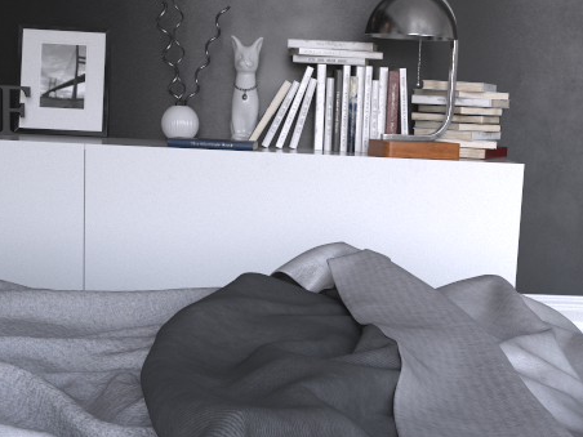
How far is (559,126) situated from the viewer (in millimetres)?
4527

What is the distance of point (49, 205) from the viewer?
3861 millimetres

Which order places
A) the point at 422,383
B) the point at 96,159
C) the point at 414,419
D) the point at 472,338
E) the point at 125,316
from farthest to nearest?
the point at 96,159 > the point at 125,316 > the point at 472,338 > the point at 422,383 > the point at 414,419

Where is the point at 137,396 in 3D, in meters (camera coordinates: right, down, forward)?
(-0.19, 0.22, 1.44)

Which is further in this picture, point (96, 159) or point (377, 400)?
point (96, 159)

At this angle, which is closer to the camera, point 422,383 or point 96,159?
point 422,383

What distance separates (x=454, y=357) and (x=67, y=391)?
0.57 meters

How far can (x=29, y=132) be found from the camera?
14.3ft

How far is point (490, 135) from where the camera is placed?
167 inches

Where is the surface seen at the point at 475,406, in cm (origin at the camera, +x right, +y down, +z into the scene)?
(24, 25, 149)

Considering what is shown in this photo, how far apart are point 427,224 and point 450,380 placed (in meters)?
2.31

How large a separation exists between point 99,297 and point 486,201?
2142 millimetres

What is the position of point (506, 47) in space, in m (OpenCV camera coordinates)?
(0.84, -0.67, 4.49)

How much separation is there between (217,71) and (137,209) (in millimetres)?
841

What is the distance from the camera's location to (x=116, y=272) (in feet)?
12.8

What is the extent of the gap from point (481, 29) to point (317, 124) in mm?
812

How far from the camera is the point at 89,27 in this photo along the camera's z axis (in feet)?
14.5

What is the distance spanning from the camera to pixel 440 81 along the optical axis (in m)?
4.11

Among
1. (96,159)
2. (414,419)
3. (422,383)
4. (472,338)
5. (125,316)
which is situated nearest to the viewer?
(414,419)

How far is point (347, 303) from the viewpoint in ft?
6.74

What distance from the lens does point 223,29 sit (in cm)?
446

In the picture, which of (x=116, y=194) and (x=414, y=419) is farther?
(x=116, y=194)

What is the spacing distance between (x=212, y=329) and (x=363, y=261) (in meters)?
0.59
